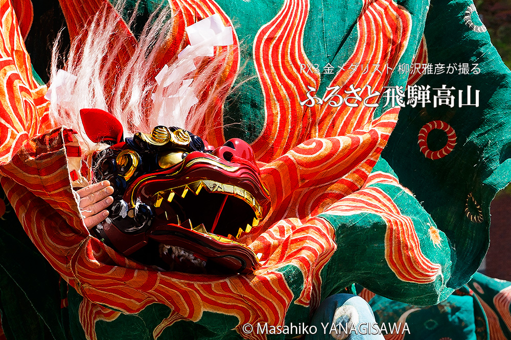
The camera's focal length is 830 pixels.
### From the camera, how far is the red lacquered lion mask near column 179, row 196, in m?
1.267 m or so.

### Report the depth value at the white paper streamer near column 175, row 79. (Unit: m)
It's 1.423 m away.

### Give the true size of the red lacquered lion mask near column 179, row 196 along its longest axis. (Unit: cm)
Roughly 33.8 cm.

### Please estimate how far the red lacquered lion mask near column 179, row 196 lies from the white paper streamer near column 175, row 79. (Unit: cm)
roughly 25.1 cm

